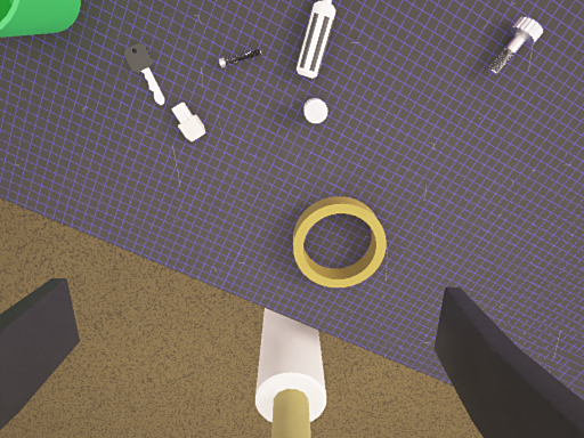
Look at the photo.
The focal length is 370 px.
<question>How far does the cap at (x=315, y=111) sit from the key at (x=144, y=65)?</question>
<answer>16.2 centimeters.</answer>
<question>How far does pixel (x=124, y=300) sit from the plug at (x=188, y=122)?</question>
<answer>98.3 centimeters.</answer>
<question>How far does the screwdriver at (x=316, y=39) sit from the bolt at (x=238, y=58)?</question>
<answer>7.1 centimeters.</answer>
